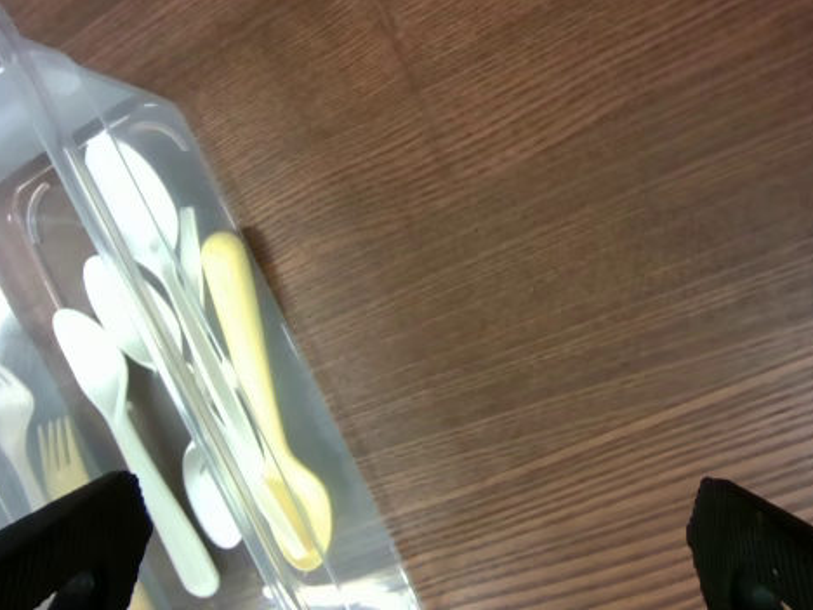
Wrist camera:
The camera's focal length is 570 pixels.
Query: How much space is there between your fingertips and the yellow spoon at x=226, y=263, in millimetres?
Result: 181 mm
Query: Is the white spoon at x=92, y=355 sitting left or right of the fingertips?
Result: left
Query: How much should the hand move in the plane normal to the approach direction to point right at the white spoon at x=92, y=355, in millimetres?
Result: left 156 mm, down 66 mm
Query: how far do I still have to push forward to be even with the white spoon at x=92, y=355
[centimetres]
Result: 15.8 cm
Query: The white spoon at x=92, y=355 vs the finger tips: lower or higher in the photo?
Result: higher
